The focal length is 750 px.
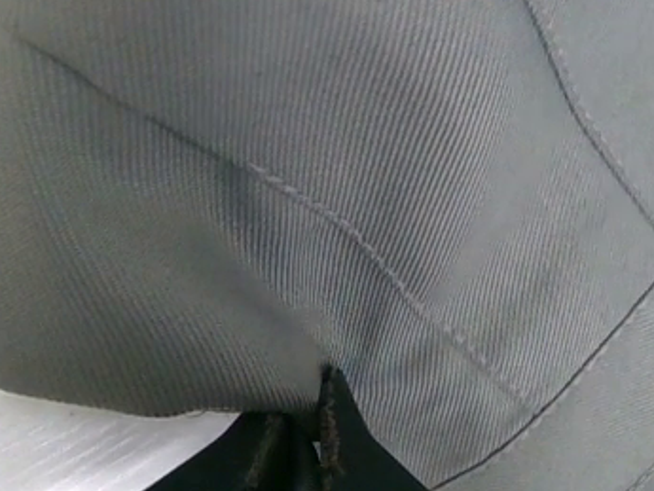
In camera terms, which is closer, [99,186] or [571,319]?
[99,186]

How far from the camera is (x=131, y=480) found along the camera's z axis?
145 millimetres

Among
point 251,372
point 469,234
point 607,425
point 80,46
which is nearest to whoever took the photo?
point 80,46

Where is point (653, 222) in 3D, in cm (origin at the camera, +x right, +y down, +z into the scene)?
(7.7, -0.5, 17.6)

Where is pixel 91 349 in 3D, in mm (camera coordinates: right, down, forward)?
(-38, 17, 119)

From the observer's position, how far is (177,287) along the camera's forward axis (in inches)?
4.81

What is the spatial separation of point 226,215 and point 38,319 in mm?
34

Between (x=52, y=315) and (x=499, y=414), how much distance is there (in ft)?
0.355

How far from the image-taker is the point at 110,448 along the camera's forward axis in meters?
0.140

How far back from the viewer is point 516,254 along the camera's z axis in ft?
0.524

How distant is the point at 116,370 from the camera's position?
121 millimetres

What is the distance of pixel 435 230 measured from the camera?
14.6 centimetres

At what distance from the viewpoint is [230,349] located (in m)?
0.127

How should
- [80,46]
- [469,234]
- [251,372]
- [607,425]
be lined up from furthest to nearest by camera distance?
[607,425]
[469,234]
[251,372]
[80,46]

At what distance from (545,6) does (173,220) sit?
0.077 metres

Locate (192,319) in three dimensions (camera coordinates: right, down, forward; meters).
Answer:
(-0.022, 0.012, 0.123)

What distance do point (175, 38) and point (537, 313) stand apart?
3.99 inches

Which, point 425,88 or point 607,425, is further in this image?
point 607,425

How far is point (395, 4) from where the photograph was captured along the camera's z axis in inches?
4.87

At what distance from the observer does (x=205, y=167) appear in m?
0.123

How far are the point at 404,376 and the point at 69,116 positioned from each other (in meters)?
0.087

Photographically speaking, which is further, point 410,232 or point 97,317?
point 410,232
